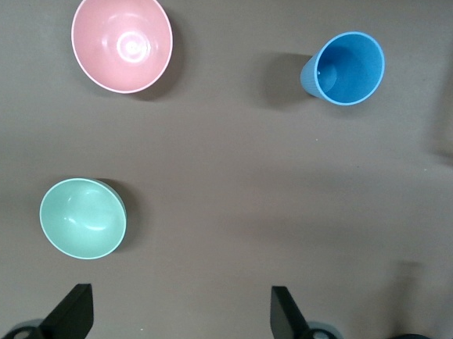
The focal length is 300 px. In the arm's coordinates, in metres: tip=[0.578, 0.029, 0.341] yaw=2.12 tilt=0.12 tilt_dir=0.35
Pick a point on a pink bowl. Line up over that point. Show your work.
Pink bowl: at (121, 30)
Spot straight below the gripper: (200, 169)
Offset right in the picture ~ -0.113 m
Offset up in the picture ~ 0.211 m
Picture right, in the arm's axes = (cos(yaw), sin(yaw)) = (cos(2.12), sin(2.12)) = (-0.522, 0.853)
Picture up, in the arm's axes = (-sin(yaw), cos(yaw)) = (-0.853, -0.522)
Move = offset right * picture right + offset up * picture up = -0.113 * (-0.522, 0.853) + 0.211 * (-0.853, -0.522) = (-0.121, -0.207) m
New position = tip + move = (0.578, 0.029) + (-0.121, -0.207) = (0.457, -0.178) m
Length of the move = sqrt((-0.121)**2 + (-0.207)**2) = 0.240 m
Lined up before moving (within 0.02 m)? 0.240 >= 0.02, so no
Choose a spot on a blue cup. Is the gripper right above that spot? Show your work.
Blue cup: at (344, 73)
Spot straight below the gripper: (200, 169)
Offset right in the picture ~ 0.210 m
Offset up in the picture ~ 0.146 m
Picture right, in the arm's axes = (cos(yaw), sin(yaw)) = (cos(2.12), sin(2.12)) = (-0.522, 0.853)
Picture up, in the arm's axes = (-sin(yaw), cos(yaw)) = (-0.853, -0.522)
Move = offset right * picture right + offset up * picture up = 0.210 * (-0.522, 0.853) + 0.146 * (-0.853, -0.522) = (-0.234, 0.103) m
New position = tip + move = (0.578, 0.029) + (-0.234, 0.103) = (0.344, 0.132) m
Length of the move = sqrt((-0.234)**2 + 0.103**2) = 0.256 m
Lined up (within 0.02 m)? 0.256 >= 0.02, so no
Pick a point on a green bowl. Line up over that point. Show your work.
Green bowl: at (81, 212)
Spot straight below the gripper: (200, 169)
Offset right in the picture ~ -0.205 m
Offset up in the picture ~ -0.071 m
Picture right, in the arm's axes = (cos(yaw), sin(yaw)) = (cos(2.12), sin(2.12)) = (-0.522, 0.853)
Picture up, in the arm's axes = (-sin(yaw), cos(yaw)) = (-0.853, -0.522)
Move = offset right * picture right + offset up * picture up = -0.205 * (-0.522, 0.853) + (-0.071) * (-0.853, -0.522) = (0.168, -0.138) m
New position = tip + move = (0.578, 0.029) + (0.168, -0.138) = (0.746, -0.109) m
Length of the move = sqrt(0.168**2 + (-0.138)**2) = 0.217 m
Lined up before moving (within 0.02 m)? 0.217 >= 0.02, so no
